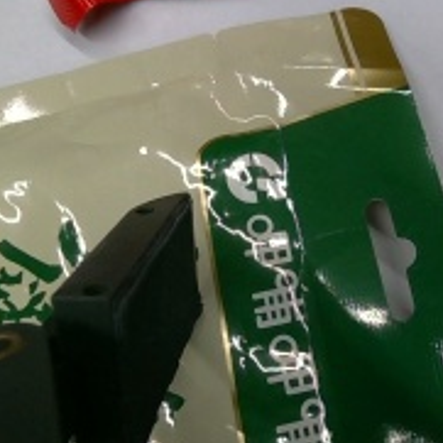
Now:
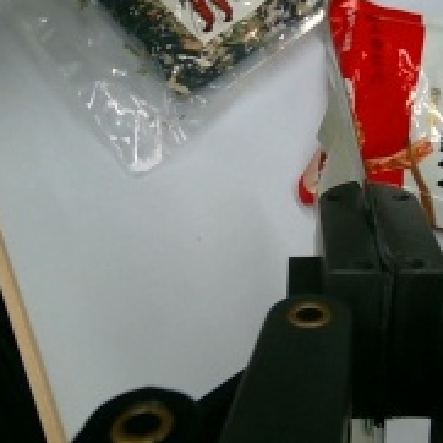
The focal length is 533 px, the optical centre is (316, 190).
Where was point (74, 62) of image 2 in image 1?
out of view
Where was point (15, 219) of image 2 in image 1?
out of view
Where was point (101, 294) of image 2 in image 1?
out of view
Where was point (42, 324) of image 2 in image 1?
out of view
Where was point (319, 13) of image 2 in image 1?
out of view
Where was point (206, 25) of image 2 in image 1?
out of view
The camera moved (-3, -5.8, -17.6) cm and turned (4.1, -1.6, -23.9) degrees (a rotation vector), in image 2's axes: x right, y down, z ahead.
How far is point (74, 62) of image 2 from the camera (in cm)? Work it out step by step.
Match in image 1: out of view, so can't triangulate
Depth by eye ~ 35.0 cm
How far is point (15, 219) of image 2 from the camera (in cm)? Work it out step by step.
Match in image 1: out of view, so can't triangulate
Depth by eye ~ 31.5 cm
